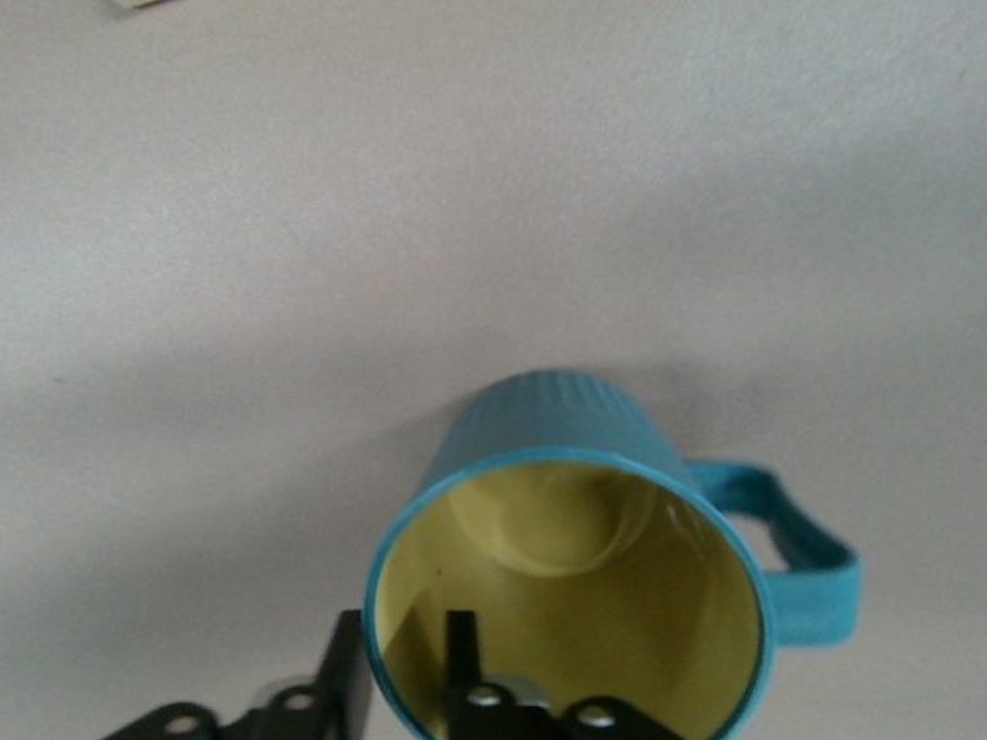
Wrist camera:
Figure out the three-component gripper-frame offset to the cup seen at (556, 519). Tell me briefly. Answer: Roughly 4.6 cm right, 1.7 cm up and 5.4 cm forward.
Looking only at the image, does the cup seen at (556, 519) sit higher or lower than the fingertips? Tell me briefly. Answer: The cup seen at (556, 519) is higher in the image.
